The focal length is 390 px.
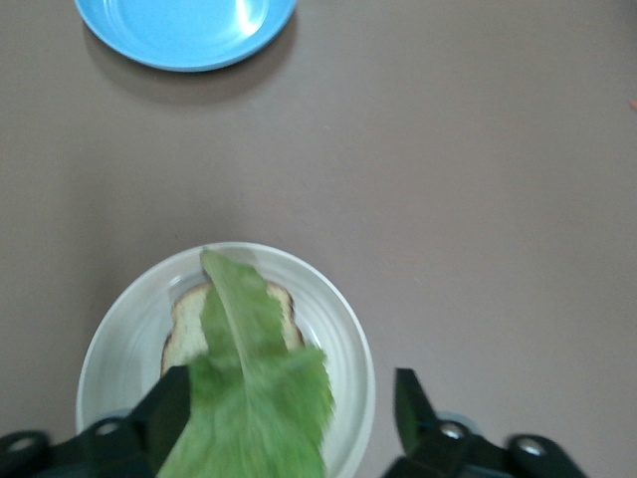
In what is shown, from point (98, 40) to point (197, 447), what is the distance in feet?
1.17

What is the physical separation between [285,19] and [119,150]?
190mm

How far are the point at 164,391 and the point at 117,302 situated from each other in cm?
16.7

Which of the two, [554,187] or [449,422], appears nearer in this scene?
[449,422]

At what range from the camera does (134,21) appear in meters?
0.36

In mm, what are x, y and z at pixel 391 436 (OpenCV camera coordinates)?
(53, 147, 287)

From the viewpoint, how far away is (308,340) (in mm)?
286

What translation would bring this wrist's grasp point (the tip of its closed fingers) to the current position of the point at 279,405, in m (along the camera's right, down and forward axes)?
(-0.012, 0.032, 0.048)

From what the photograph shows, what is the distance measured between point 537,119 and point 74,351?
45.1cm

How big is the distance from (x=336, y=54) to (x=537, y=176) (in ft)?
0.73

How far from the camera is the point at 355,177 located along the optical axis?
0.34m

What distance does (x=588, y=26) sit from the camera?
411 millimetres

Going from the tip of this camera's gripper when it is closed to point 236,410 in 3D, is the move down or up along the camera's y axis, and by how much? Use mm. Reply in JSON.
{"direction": "down", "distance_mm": 35}

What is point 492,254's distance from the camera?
1.086 feet

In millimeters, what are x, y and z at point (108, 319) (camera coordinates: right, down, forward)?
(-147, 55, 266)

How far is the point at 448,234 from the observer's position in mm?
332

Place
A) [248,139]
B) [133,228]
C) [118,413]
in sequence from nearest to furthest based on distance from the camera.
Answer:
[118,413] < [133,228] < [248,139]

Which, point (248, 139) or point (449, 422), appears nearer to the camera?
point (449, 422)

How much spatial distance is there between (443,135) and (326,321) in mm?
204

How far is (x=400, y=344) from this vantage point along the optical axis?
0.998 feet

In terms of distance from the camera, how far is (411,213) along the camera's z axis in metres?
0.33

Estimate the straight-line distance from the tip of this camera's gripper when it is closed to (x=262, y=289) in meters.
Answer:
0.10

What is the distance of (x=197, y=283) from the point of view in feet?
0.94

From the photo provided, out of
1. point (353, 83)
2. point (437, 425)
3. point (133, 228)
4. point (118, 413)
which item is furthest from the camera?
point (353, 83)

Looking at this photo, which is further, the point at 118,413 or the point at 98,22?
the point at 98,22

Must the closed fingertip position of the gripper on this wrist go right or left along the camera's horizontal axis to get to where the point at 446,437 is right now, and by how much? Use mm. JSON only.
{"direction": "right", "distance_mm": 45}

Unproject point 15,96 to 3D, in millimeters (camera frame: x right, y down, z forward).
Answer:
(-262, -124, 328)
